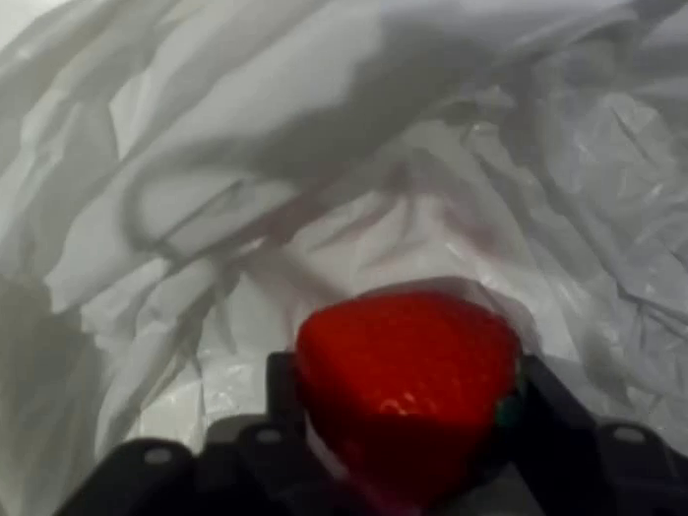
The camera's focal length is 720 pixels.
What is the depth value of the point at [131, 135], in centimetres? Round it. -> 14
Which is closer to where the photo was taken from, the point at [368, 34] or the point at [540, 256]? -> point at [368, 34]
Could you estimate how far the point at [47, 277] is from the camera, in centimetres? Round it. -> 15
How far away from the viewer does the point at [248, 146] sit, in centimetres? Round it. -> 13
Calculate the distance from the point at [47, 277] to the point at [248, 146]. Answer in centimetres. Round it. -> 5
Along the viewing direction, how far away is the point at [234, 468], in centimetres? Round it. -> 12
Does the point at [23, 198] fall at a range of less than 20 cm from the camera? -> yes
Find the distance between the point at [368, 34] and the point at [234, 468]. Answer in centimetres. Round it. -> 8
